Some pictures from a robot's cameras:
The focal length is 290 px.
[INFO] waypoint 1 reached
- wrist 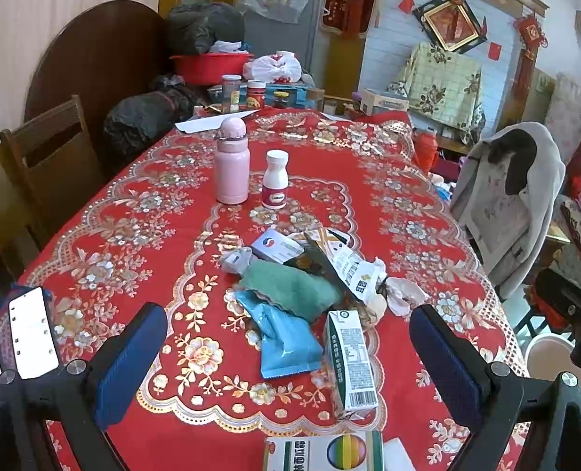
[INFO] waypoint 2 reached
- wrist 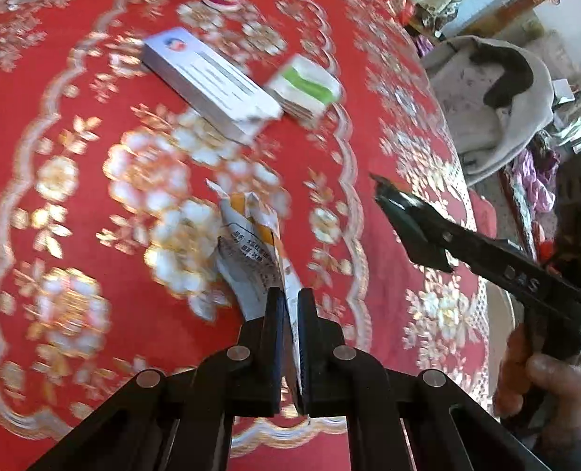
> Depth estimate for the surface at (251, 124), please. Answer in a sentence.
The surface at (251, 124) sits about 8.3 inches away.
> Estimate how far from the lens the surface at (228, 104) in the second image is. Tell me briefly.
Close to 7.7 inches.
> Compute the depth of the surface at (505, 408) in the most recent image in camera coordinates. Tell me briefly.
Maybe 5.1 inches.
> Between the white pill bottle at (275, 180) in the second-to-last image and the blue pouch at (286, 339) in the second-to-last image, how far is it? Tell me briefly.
Looks like 12.5 inches.
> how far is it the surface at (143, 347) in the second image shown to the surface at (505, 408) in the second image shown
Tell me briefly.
approx 9.3 inches
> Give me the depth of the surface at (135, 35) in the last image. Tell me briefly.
7.6 inches.
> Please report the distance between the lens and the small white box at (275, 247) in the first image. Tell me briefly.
Around 17.5 inches.
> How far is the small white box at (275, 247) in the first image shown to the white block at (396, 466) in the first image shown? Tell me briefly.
~13.5 inches
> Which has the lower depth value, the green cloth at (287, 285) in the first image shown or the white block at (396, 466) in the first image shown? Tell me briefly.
The white block, by the look of it.
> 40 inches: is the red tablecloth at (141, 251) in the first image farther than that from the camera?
nope
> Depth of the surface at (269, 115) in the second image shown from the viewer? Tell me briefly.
Estimated at 8.4 inches.
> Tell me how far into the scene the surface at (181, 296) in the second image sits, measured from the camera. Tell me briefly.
About 6.5 inches from the camera.
